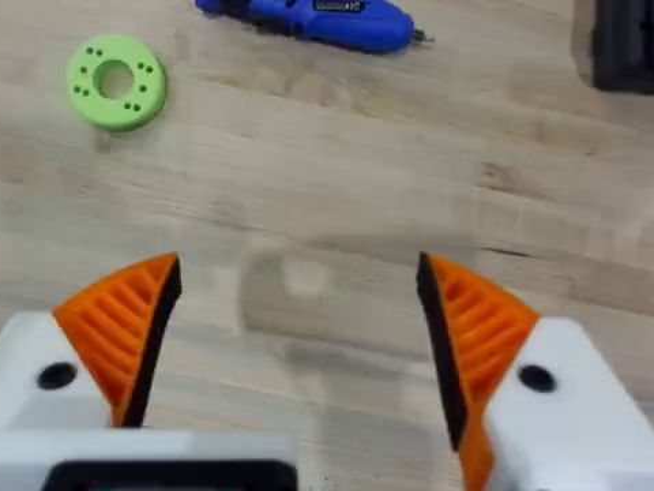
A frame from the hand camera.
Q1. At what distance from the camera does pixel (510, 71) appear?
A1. Around 0.515 metres.

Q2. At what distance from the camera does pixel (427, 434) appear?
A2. Around 0.496 metres.

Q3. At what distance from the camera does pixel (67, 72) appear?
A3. Around 0.463 metres.

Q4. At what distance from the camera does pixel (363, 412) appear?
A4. Around 0.490 metres.

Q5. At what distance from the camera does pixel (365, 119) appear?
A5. Around 0.496 metres.

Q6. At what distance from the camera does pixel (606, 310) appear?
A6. Around 0.521 metres.

